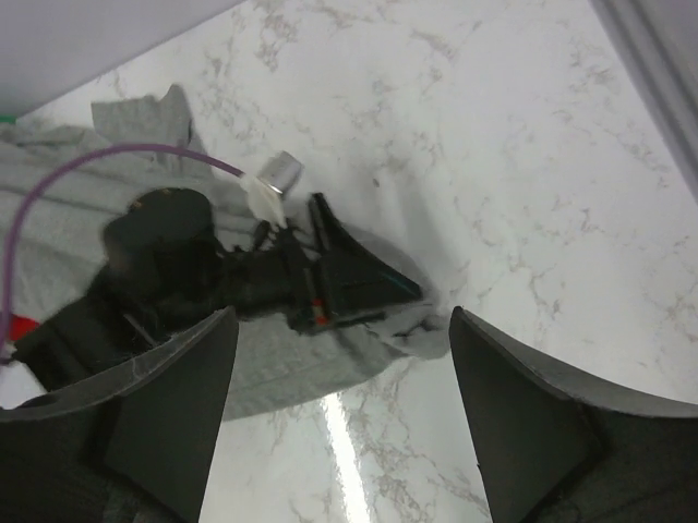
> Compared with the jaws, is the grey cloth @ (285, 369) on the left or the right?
left
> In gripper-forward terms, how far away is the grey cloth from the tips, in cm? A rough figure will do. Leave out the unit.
14
